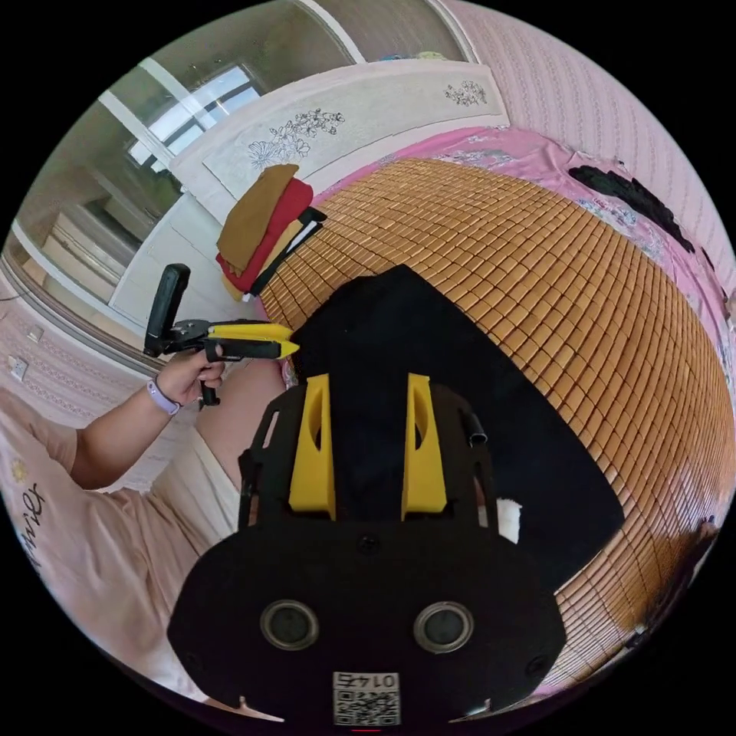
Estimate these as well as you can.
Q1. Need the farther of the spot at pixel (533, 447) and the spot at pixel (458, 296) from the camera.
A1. The spot at pixel (458, 296)

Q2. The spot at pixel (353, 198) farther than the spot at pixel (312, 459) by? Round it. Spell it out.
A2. Fifty-six centimetres

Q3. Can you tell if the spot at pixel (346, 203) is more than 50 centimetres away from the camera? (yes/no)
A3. Yes

